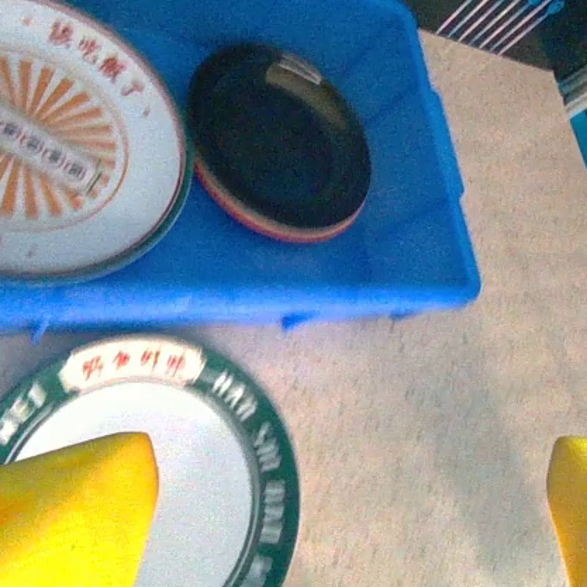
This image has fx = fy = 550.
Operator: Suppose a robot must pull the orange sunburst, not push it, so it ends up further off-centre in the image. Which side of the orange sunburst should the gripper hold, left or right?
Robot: left
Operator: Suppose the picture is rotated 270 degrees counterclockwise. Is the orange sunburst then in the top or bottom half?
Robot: top
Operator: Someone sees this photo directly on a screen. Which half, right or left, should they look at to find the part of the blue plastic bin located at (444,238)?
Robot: right
